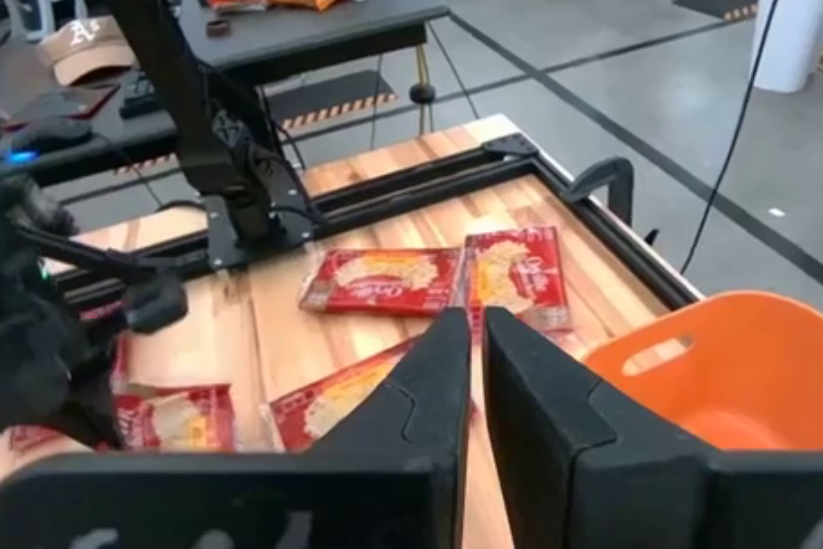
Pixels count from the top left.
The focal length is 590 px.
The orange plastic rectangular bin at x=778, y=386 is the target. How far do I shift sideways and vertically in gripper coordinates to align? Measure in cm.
Move 24.5 centimeters right and 19.7 centimeters down.

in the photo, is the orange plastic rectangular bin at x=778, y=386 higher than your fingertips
No.

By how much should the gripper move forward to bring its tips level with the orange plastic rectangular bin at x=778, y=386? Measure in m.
Around 0.254 meters to go.

